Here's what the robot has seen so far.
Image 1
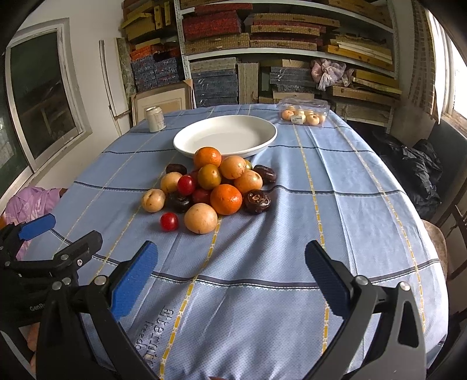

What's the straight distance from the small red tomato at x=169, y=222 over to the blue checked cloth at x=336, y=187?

around 11 inches

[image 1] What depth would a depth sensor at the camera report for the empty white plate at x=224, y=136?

around 18 inches

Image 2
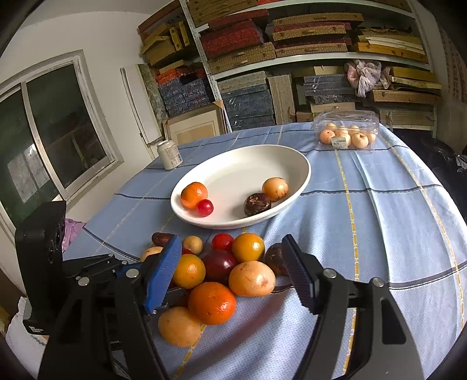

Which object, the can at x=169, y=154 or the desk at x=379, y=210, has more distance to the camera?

the can

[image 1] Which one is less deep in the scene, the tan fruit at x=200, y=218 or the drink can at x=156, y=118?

the tan fruit

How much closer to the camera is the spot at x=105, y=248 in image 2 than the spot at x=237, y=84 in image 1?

40 inches

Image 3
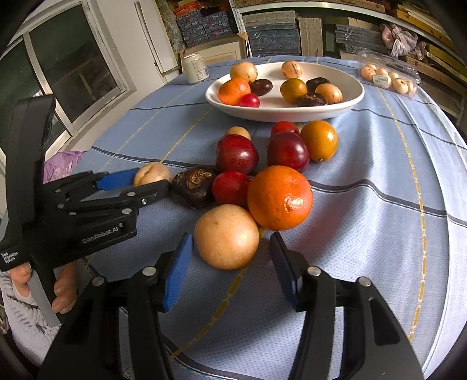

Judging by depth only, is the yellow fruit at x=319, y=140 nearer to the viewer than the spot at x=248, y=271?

no

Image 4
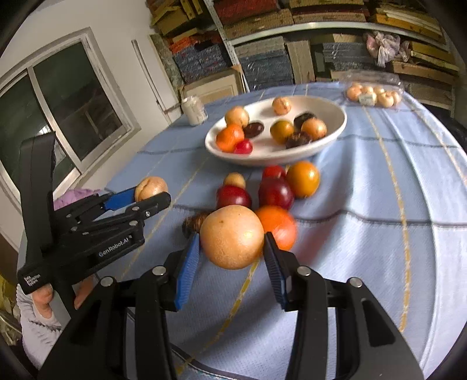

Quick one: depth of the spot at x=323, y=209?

around 7 inches

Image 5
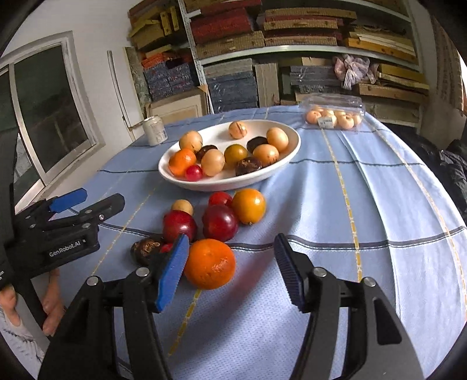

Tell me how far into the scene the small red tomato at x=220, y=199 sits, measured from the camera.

around 8 inches

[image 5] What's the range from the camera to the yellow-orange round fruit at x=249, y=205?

around 7 inches

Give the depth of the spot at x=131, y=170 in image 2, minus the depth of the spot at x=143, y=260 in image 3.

48 inches

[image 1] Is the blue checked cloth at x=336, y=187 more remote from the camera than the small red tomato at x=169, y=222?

yes

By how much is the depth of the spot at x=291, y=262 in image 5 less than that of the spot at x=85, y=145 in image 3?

31 inches

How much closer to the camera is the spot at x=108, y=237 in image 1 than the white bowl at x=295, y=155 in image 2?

3 inches

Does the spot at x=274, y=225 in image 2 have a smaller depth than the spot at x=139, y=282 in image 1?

no

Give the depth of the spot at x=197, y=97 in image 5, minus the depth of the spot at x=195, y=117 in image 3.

38 inches

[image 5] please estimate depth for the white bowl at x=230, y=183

around 8 inches

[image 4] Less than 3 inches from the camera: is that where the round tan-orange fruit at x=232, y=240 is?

no

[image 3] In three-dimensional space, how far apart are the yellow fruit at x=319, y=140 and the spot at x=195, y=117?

around 8 inches

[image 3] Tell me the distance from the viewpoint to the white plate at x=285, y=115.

around 7 inches

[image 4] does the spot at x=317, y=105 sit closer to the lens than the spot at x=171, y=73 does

yes

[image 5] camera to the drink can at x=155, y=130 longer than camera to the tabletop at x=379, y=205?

yes

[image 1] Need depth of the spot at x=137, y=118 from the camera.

around 58 inches

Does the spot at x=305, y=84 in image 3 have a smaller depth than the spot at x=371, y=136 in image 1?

yes

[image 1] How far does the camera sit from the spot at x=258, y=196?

around 10 inches

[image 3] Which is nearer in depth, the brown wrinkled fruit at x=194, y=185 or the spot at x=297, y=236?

the spot at x=297, y=236

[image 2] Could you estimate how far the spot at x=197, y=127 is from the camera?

around 56 inches

